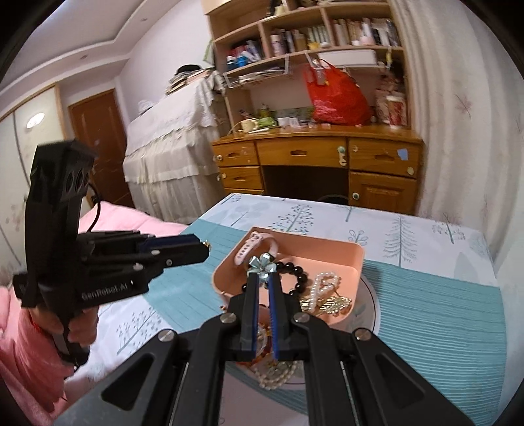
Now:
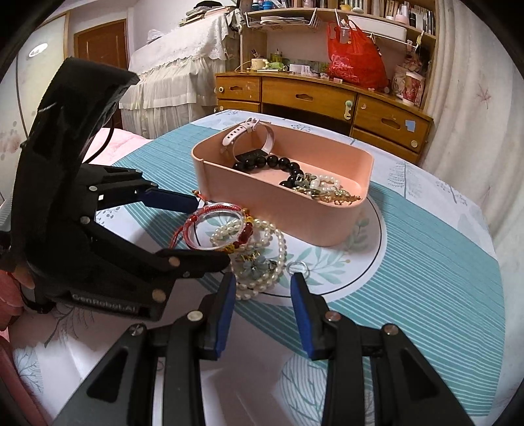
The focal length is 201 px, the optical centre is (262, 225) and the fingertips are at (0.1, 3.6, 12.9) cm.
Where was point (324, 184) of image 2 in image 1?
[325, 282]
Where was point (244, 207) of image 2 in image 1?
[263, 322]
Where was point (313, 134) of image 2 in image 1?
[311, 237]
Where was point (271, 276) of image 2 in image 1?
[290, 371]
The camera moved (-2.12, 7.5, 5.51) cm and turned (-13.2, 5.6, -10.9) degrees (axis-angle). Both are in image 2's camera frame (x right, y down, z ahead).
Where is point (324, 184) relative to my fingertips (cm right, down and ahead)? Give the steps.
In image 1: (325, 282)
Lens distortion: too large to triangulate
Estimated depth ~ 21.9 cm
Right of the camera ~ 7.1 cm
Down from the camera ~ -4.7 cm
From the fingertips = (right, down, depth) - fingertips = (7.1, -4.7, 21.9) - (0.1, 3.6, 12.9) = (7.0, -8.3, 9.0) cm
Between the fingers? no
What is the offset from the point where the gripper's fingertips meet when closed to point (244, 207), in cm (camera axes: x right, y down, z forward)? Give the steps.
In image 1: (263, 322)
Lens distortion: too large to triangulate
Estimated depth ~ 18.5 cm
Right of the camera = (x - centre x) * depth / focal length = (244 - 262) * 18.5 / 201 = -1.7 cm
Down from the camera = (y - centre y) * depth / focal length = (207 - 225) * 18.5 / 201 = -1.7 cm
From the fingertips = (right, down, depth) - fingertips = (-1.7, -1.7, 18.5) - (0.1, 3.6, 12.9) = (-1.8, -5.3, 5.6) cm
Between the fingers? no
